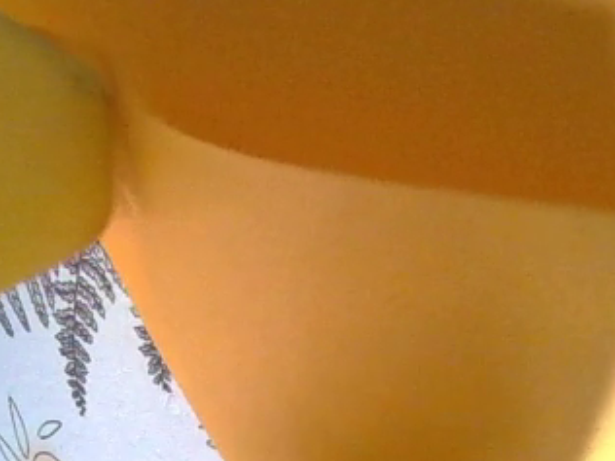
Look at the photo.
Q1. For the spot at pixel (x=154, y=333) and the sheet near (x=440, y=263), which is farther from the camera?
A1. the spot at pixel (x=154, y=333)

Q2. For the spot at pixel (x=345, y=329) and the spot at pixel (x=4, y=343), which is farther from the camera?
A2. the spot at pixel (x=4, y=343)

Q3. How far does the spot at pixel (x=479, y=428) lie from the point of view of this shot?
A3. 7.1 cm

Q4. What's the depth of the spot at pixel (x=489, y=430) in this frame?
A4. 7.0 cm

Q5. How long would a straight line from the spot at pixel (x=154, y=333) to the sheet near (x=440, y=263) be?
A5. 4.4 cm

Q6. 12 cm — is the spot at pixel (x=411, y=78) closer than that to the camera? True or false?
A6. true

